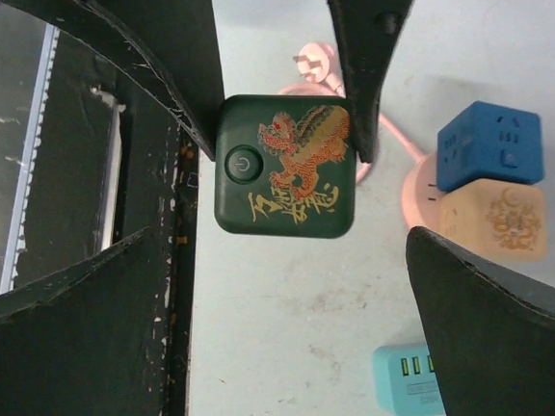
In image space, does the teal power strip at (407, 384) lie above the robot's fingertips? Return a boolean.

False.

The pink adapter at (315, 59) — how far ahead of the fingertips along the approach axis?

25.4cm.

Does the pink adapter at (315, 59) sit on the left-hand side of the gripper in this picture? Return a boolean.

False

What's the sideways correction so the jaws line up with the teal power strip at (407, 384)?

Right by 9.4cm.

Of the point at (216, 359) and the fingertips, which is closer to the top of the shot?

The fingertips.

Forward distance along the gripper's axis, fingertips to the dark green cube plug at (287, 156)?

3.0cm.

